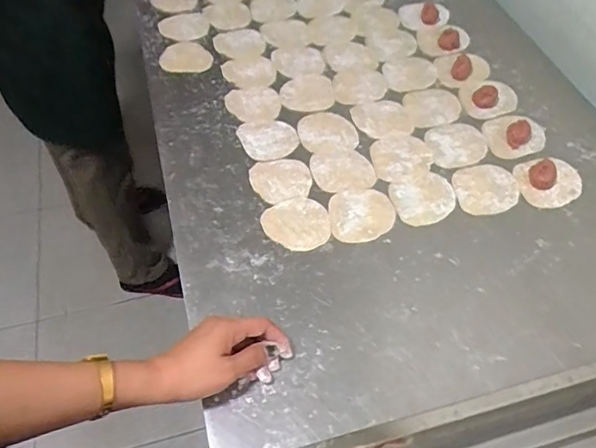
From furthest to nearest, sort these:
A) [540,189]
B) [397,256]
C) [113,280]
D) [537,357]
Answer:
1. [113,280]
2. [540,189]
3. [397,256]
4. [537,357]

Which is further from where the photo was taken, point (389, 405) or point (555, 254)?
point (555, 254)

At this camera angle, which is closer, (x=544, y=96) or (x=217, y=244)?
(x=217, y=244)

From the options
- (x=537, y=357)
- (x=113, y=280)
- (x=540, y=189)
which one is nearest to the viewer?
(x=537, y=357)

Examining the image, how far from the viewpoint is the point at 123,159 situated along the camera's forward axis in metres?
1.149

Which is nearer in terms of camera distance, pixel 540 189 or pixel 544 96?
pixel 540 189

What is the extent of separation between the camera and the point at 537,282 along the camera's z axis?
1.882 feet

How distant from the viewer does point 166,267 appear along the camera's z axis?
140.2 centimetres

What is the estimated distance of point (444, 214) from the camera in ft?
2.025

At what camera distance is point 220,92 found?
28.42 inches

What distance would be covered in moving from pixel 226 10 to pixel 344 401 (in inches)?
25.14

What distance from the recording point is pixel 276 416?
0.482 metres

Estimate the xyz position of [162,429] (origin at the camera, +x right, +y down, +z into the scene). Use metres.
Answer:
(-0.313, 0.474, 1.203)

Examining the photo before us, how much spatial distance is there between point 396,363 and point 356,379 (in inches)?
1.73

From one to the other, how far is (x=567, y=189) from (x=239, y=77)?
45.6 centimetres

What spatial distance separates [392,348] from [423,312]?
5.6 centimetres

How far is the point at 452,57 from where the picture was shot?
78.7cm

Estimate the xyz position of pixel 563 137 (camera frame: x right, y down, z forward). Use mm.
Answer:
(367, -120, 720)

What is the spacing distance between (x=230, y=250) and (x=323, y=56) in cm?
34.6

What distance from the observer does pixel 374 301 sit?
55.5 cm

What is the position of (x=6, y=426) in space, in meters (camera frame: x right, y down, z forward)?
(-0.206, 0.143, 0.367)

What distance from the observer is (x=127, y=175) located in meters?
1.184

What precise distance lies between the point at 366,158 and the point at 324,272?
17.9 cm
